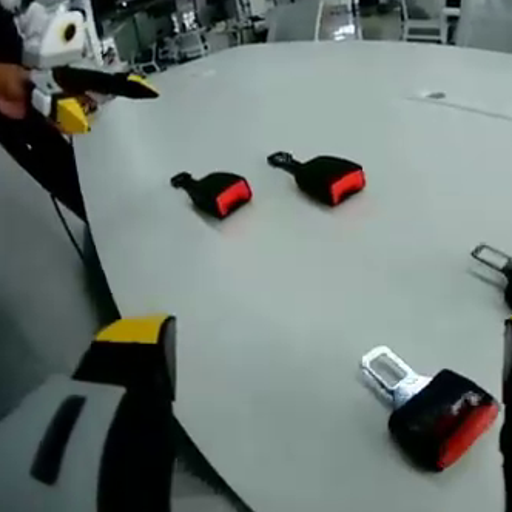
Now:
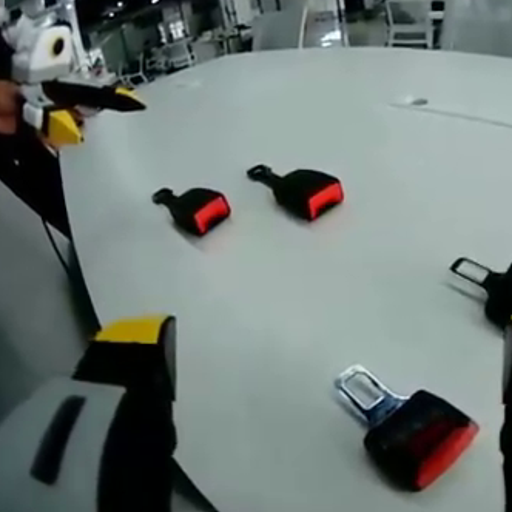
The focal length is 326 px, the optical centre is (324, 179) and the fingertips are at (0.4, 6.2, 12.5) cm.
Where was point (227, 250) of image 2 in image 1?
[248, 233]
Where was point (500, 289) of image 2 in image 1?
out of view
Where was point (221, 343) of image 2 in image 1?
[242, 326]
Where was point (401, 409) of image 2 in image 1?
[425, 389]
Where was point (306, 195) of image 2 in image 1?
[328, 181]
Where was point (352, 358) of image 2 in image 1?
[375, 340]
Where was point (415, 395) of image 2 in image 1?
[439, 375]
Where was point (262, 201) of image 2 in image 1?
[284, 187]
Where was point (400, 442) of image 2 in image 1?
[423, 423]
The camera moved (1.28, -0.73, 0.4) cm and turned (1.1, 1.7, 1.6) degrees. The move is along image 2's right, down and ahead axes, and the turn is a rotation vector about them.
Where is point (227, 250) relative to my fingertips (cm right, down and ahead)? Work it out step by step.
In image 1: (248, 233)
Lens distortion: too large to triangulate
Depth by eye ≈ 30.5 cm
Right of the camera ≈ -9.5 cm
Down from the camera ≈ 7.0 cm
From the fingertips = (right, down, depth) − fingertips = (-9.5, 7.0, 30.5) − (0.4, 6.2, 12.5) = (-9.9, 0.8, 18.0) cm
Between the fingers? no
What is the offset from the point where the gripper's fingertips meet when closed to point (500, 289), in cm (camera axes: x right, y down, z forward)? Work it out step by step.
In image 1: out of view, so can't triangulate
Depth by eye ≈ 19.3 cm
Right of the camera ≈ 12.2 cm
Down from the camera ≈ 7.6 cm
From the fingertips = (right, down, depth) − fingertips = (12.2, 7.6, 19.3) − (0.4, 6.2, 12.5) = (11.8, 1.4, 6.8) cm
Between the fingers? no
